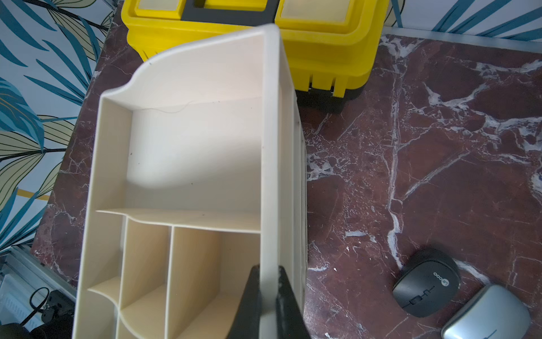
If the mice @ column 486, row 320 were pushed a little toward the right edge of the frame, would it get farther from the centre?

Yes

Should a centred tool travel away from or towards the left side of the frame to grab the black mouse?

Away from

